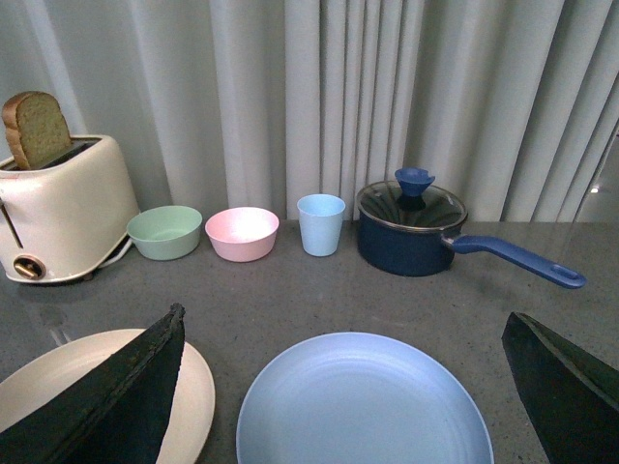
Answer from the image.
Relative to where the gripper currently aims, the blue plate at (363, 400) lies 0.045 m to the right and 0.267 m down.
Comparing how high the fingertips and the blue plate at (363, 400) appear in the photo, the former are higher.
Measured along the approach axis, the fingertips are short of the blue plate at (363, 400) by 0.176 m.
